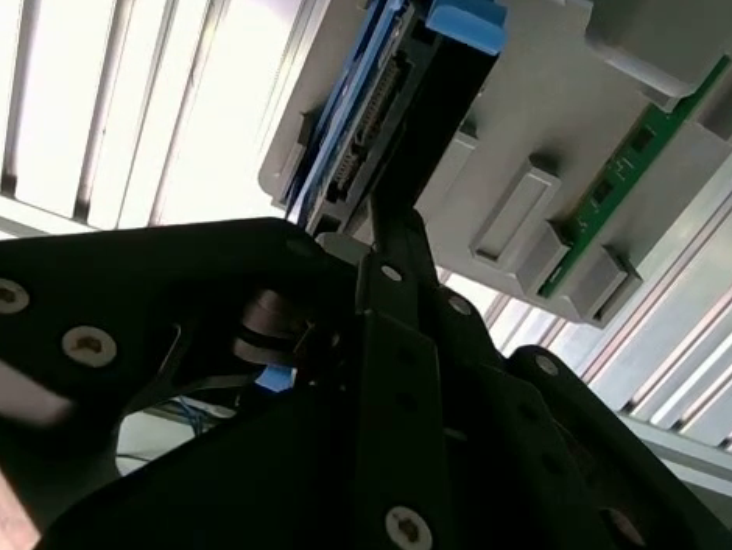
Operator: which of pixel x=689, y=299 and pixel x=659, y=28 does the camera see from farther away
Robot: pixel x=689, y=299
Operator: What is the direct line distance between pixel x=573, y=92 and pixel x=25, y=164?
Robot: around 28.0 centimeters
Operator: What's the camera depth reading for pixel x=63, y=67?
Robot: around 29.2 centimeters
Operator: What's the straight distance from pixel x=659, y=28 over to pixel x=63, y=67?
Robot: around 26.4 centimeters
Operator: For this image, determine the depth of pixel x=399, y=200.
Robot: around 15.8 centimeters
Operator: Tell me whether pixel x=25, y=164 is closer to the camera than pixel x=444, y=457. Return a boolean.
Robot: false
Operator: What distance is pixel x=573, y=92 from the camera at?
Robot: around 29.2 centimeters
